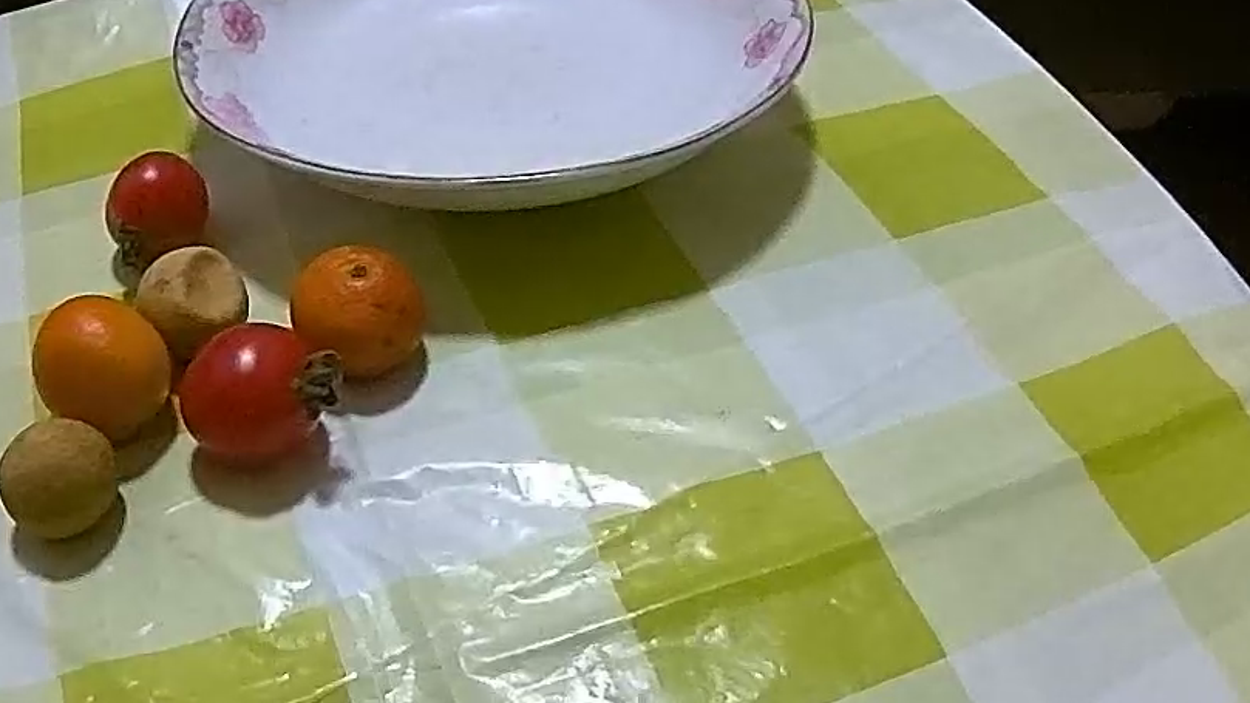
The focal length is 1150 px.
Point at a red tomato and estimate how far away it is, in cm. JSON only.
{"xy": [254, 393], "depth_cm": 23.9}
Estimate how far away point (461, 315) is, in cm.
27.9
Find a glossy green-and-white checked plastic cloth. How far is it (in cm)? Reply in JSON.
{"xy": [889, 434], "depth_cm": 24.6}
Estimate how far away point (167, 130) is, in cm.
34.0
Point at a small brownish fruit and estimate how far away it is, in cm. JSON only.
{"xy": [193, 295], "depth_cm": 26.2}
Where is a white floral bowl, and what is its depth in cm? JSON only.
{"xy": [450, 45], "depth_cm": 34.6}
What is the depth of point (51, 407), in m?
0.254
